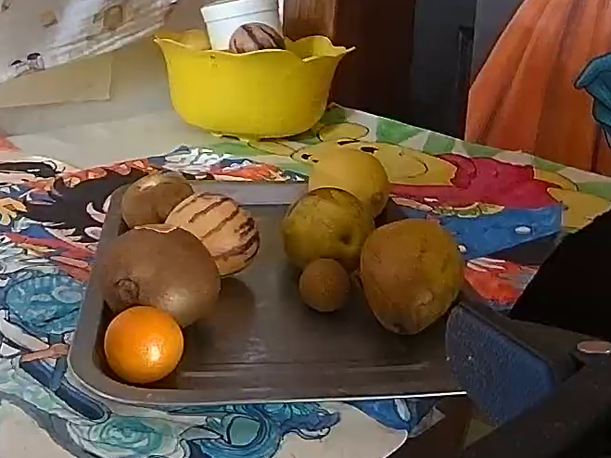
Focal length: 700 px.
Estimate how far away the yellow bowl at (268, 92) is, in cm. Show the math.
Physical span ≈ 16.7 cm
Edges: (169, 83), (330, 88)
Span in pixels = √((330 − 169)² + (88 − 83)²) = 161 px
Distance from the camera = focal length × physical span ÷ span in pixels = 700 × 16.7 ÷ 161 = 72.6 cm
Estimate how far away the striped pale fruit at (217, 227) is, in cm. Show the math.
Physical span ≈ 4.9 cm
Edges: (186, 198), (251, 259)
Span in pixels = √((251 − 186)² + (259 − 198)²) = 89 px
Distance from the camera = focal length × physical span ÷ span in pixels = 700 × 4.9 ÷ 89 = 38.5 cm
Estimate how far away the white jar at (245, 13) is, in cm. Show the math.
Physical span ≈ 7.8 cm
Edges: (206, 26), (277, 3)
Span in pixels = √((277 − 206)² + (26 − 3)²) = 75 px
Distance from the camera = focal length × physical span ÷ span in pixels = 700 × 7.8 ÷ 75 = 72.8 cm
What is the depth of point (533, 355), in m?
0.092
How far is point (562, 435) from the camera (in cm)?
6.3
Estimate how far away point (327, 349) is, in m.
0.315
